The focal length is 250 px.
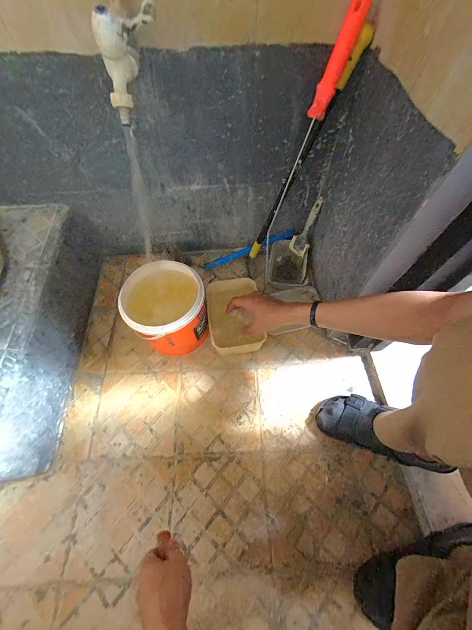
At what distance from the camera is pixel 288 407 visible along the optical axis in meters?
0.622

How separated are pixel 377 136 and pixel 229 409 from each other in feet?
2.029

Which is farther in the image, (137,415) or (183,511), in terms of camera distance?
(137,415)

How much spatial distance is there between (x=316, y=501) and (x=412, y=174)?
61.6cm

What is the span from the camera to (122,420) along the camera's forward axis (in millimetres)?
612

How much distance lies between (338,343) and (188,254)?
547 mm

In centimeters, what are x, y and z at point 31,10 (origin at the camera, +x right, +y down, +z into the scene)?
(-31.8, -47.2, 39.4)

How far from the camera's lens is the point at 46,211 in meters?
0.663

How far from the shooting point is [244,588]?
0.471 metres

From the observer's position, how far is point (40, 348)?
1.797 feet

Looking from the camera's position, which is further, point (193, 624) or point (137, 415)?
point (137, 415)

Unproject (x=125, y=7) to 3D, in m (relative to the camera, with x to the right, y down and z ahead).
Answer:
(-0.168, -0.468, 0.386)

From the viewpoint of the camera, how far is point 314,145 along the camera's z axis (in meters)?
0.593

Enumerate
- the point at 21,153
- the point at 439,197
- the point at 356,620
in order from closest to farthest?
the point at 439,197 < the point at 356,620 < the point at 21,153

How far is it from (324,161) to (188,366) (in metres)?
0.620

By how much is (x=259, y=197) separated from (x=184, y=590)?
0.777 metres

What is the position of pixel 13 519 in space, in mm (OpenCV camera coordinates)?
(-461, 423, 524)

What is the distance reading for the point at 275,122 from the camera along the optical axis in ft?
1.814

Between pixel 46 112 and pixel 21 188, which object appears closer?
pixel 46 112

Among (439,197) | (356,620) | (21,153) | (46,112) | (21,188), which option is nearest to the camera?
(439,197)

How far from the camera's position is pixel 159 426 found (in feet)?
1.984

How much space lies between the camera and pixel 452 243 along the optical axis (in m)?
0.349

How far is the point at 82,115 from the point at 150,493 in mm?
798
